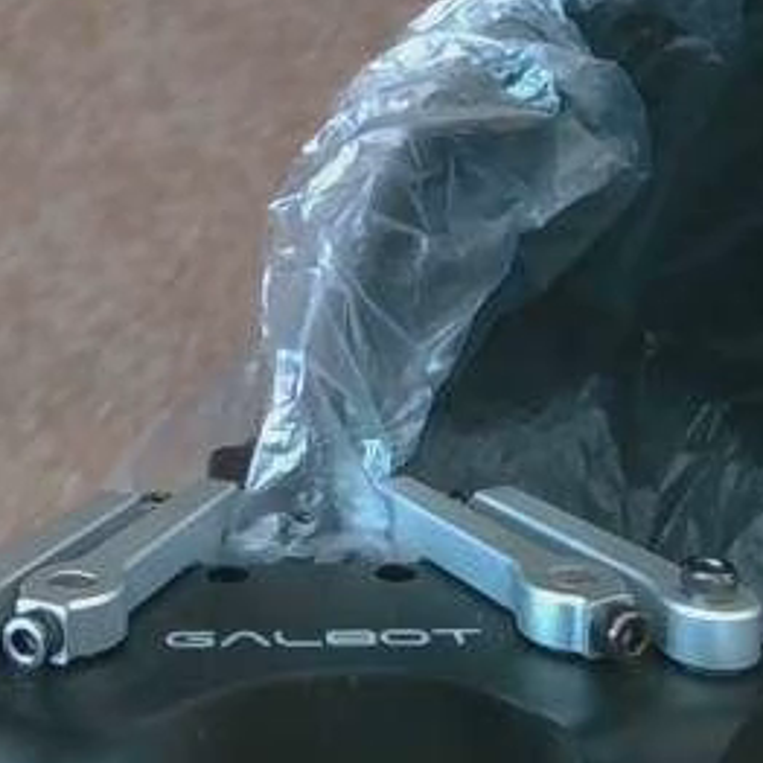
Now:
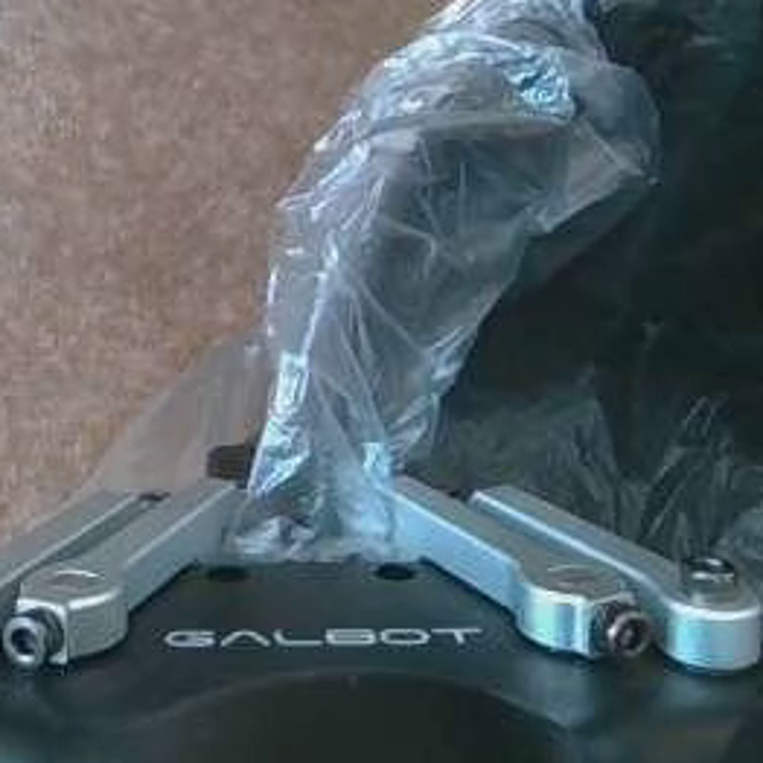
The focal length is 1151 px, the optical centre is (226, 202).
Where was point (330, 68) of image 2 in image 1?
out of view
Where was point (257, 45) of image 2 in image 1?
out of view
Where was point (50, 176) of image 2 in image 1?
out of view
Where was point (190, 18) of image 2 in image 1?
out of view
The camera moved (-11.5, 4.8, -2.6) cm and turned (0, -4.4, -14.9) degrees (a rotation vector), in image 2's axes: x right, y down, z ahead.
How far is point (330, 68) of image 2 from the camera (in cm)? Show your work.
Match in image 1: out of view, so can't triangulate
Estimated depth ≈ 51.8 cm
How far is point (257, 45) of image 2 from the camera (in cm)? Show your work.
Match in image 1: out of view, so can't triangulate
Estimated depth ≈ 51.9 cm
